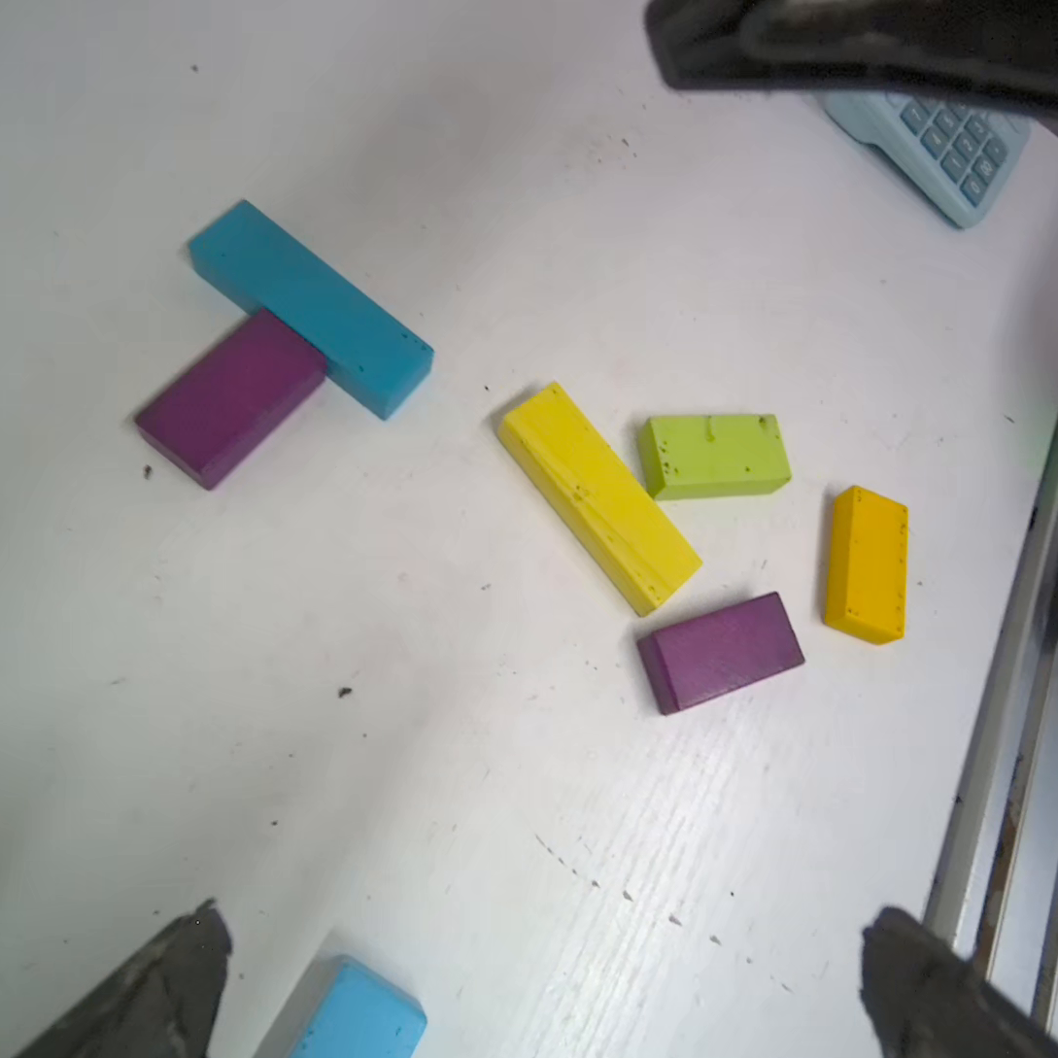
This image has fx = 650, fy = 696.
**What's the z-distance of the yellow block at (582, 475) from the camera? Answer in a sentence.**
From the viewpoint of this photo, the yellow block at (582, 475) is 25.0 centimeters away.

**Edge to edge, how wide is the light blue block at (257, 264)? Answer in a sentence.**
The light blue block at (257, 264) is approximately 2.7 centimeters in width.

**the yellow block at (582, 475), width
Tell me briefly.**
Measured across, the yellow block at (582, 475) comes to 3.2 centimeters.

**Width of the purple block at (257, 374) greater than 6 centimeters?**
No

